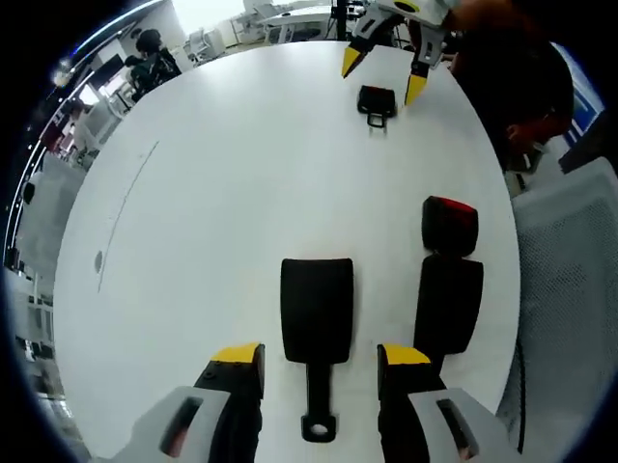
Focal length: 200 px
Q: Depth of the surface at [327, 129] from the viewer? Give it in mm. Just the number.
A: 236
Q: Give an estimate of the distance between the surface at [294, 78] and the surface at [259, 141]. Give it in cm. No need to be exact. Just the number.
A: 20
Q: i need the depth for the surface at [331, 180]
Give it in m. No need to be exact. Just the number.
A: 0.21
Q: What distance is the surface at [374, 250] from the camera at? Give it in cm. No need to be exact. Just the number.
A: 18
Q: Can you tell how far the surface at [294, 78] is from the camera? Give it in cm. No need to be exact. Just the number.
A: 30
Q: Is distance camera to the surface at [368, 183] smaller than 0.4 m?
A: Yes.
